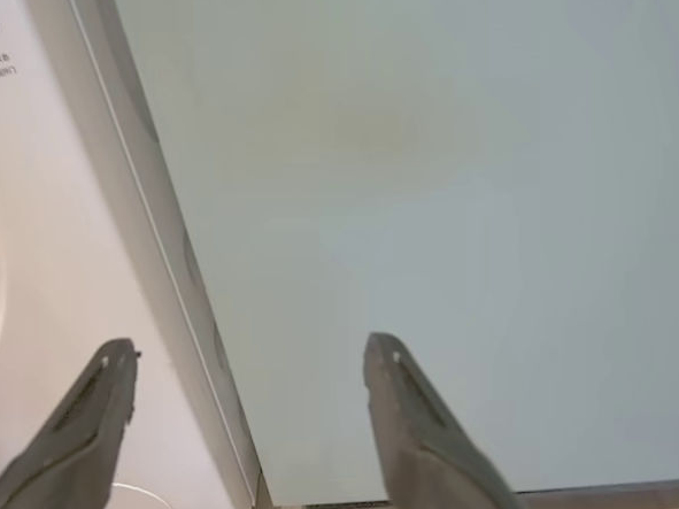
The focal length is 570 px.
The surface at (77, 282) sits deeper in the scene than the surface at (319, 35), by six centimetres.
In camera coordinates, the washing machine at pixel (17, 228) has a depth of thirty-one centimetres.
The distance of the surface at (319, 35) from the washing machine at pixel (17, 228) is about twenty centimetres.
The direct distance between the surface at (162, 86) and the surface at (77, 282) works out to fourteen centimetres.
